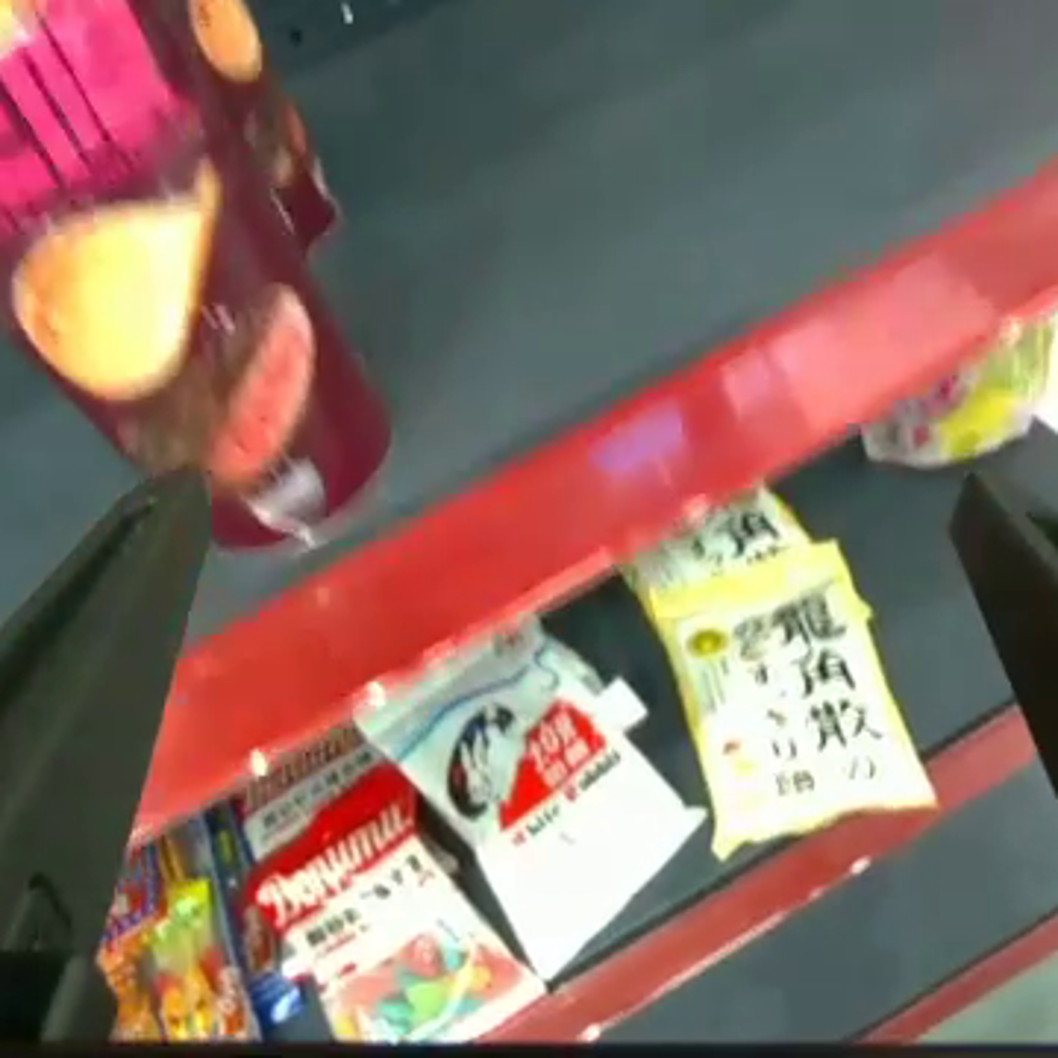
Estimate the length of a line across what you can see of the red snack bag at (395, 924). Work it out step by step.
True size ≈ 10.2 cm
Edge pixels: (314, 978), (454, 886)
Size in the image = √((454 - 314)² + (978 - 886)²) = 168 px
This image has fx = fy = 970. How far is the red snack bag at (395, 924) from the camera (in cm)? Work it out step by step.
Depth = focal length · true size / size in the image = 970 · 10.2 / 168 = 58.9 cm
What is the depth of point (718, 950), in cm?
59.7
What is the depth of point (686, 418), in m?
0.272
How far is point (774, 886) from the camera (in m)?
0.591
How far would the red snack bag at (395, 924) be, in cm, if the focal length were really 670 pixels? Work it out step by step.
Depth = focal length · true size / size in the image = 670 · 10.2 / 168 = 40.7 cm
